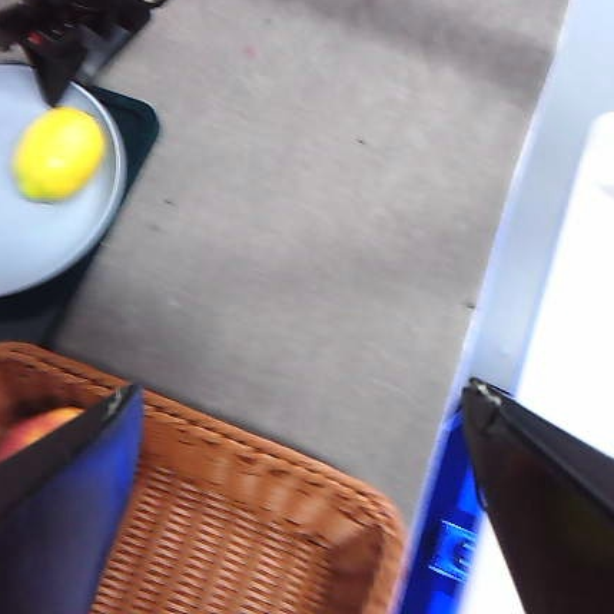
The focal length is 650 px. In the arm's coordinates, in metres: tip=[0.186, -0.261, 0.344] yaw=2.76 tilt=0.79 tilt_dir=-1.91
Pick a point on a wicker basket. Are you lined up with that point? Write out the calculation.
Wicker basket: pixel (223, 514)
Where the gripper would land if lowered vertically: (333, 527)
Error right in the image ~ -0.009 m
Error up in the image ~ -0.018 m, after correcting for the viewing angle (in raw pixels, the point is above the landing spot)
Image right, in the arm's axes = (cos(yaw), sin(yaw)) = (cos(2.76), sin(2.76)) = (-0.928, 0.372)
Image up, in the arm's axes = (-sin(yaw), cos(yaw)) = (-0.372, -0.928)
Move = error right * image right + error up * image up = -0.009 * (-0.928, 0.372) + (-0.018) * (-0.372, -0.928) = (0.015, 0.013) m
New position = tip + move = (0.186, -0.261) + (0.015, 0.013) = (0.201, -0.248) m
Length of the move = sqrt(0.015**2 + 0.013**2) = 0.01985 m
Lined up (within 0.02 m)? 0.01985 < 0.02, so yes
